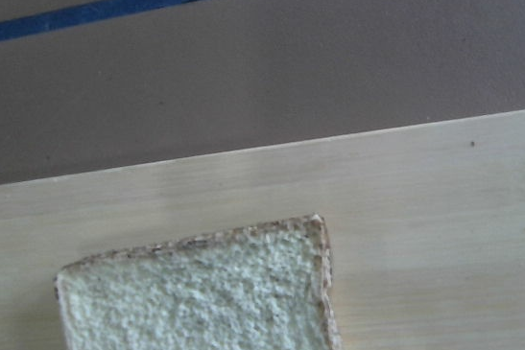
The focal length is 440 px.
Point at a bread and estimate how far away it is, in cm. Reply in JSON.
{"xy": [198, 304], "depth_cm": 17.5}
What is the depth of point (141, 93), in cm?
21.0
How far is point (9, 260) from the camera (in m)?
0.199
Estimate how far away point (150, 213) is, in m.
0.190
